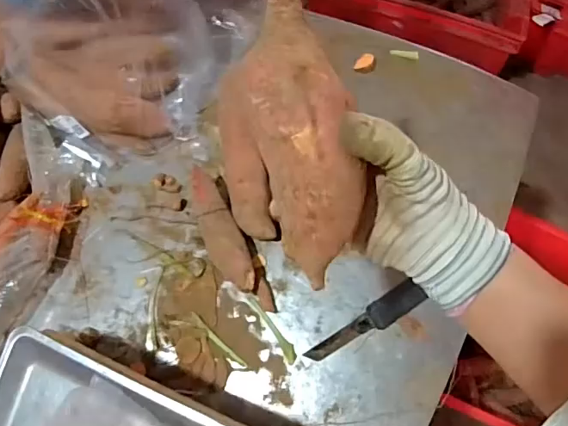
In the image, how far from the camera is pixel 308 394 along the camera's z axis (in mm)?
490

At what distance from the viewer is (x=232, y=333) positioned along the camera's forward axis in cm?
51.7

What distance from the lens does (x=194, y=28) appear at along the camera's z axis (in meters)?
0.59

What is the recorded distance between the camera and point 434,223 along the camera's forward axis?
301 millimetres

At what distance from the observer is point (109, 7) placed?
1.529 ft

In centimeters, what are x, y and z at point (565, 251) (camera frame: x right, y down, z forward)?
(54.1, 4.7, 91.2)

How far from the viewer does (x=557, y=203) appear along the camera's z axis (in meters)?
1.24

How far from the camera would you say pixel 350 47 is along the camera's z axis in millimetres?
631

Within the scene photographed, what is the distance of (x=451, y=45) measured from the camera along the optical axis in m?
1.33

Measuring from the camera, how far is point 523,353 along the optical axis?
30.5 centimetres

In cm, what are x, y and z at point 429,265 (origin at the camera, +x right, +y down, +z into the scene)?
(9.0, 3.0, 31.9)

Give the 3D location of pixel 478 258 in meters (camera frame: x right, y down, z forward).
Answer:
(0.120, 0.024, 0.310)
